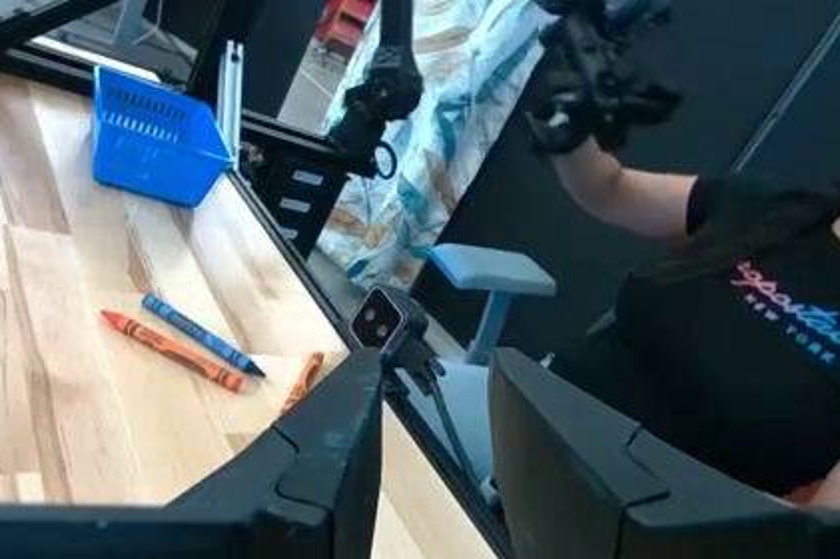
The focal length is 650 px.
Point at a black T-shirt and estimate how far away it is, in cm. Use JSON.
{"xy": [833, 336], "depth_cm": 56.0}
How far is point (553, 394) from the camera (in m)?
0.084
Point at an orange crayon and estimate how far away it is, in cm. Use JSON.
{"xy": [132, 330], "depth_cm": 38.7}
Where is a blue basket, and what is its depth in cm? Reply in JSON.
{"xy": [164, 156], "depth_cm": 53.3}
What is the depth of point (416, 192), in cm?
241.4
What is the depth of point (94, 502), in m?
0.278
